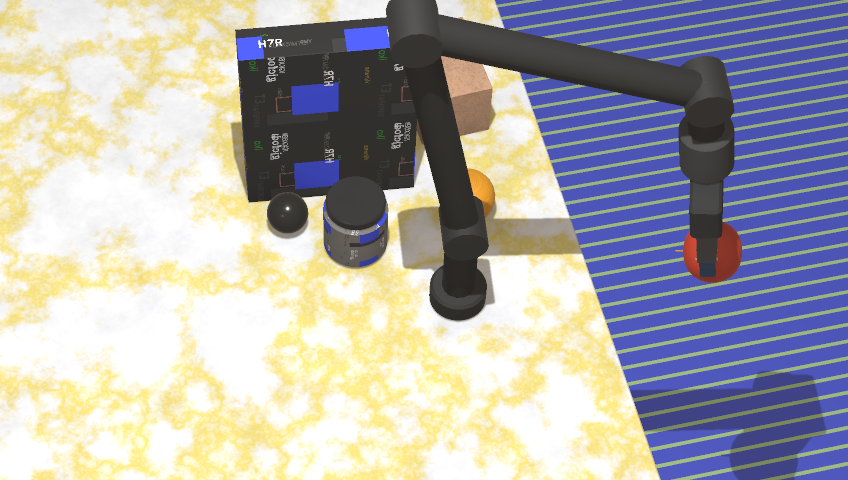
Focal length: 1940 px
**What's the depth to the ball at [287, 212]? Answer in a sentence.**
The image puts the ball at [287, 212] at a depth of 8.6 feet.

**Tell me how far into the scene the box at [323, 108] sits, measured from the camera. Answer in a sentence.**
Relative to the camera, the box at [323, 108] sits at a depth of 8.4 feet.

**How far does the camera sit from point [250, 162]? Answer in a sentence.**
From where the picture was taken, point [250, 162] is about 8.6 feet away.

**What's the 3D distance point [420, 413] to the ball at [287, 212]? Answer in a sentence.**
distance from point [420, 413] to the ball at [287, 212] is roughly 1.1 feet

